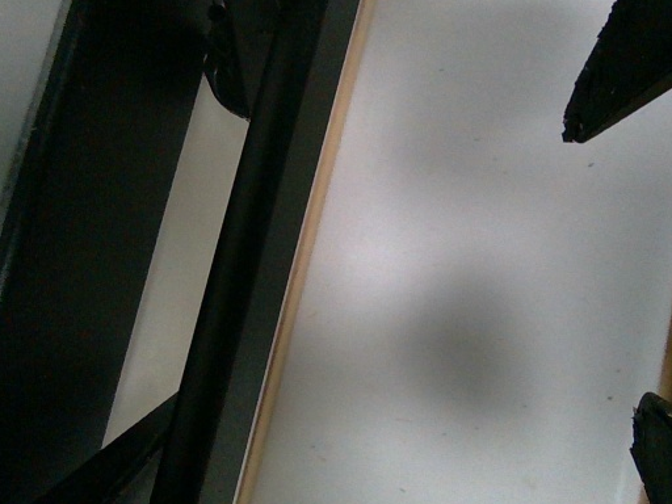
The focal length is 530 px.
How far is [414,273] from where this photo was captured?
23.2cm

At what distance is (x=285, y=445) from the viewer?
0.236 metres

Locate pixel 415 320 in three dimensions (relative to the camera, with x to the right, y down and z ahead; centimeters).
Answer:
(3.5, 3.0, 22.9)

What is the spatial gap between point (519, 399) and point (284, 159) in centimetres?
17.6

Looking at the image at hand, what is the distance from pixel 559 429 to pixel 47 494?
189 mm

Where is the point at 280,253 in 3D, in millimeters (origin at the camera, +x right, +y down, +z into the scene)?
(-8, 0, 77)

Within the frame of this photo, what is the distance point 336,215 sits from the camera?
248mm

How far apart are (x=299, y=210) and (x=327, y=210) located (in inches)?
6.73

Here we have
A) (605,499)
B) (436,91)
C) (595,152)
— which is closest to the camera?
(605,499)

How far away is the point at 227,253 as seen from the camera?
7.3 centimetres

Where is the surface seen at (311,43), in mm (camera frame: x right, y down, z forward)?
(-3, -29, 75)

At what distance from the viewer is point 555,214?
0.219 metres

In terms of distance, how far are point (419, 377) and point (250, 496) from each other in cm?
9.6

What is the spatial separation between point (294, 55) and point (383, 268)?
168mm

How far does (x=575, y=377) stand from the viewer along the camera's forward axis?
20.5 centimetres

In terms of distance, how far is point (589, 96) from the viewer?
0.114 m

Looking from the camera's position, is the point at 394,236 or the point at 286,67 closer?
the point at 286,67

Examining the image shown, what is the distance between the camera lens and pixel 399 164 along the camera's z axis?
0.243 meters

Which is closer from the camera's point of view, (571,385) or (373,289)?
(571,385)

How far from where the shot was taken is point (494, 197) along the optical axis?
22.8 cm

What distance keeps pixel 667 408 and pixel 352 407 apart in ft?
0.516

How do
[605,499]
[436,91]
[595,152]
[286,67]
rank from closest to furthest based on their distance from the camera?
[286,67] → [605,499] → [595,152] → [436,91]
